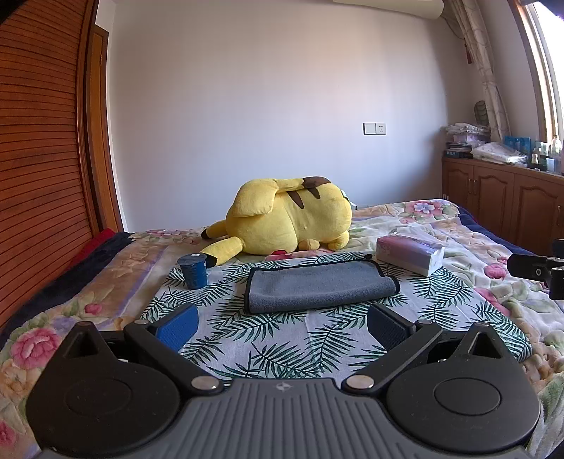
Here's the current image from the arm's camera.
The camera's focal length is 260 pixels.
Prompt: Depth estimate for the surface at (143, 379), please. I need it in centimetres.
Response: Roughly 6 cm.

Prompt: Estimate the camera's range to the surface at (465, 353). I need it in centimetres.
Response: Maybe 7 cm.

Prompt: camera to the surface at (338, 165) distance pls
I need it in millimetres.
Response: The depth is 1688 mm.

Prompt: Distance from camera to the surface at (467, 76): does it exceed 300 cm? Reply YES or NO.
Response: NO

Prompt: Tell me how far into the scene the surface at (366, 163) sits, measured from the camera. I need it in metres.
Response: Its depth is about 1.69 m.

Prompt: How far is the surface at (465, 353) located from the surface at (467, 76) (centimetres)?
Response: My estimate is 245 cm.

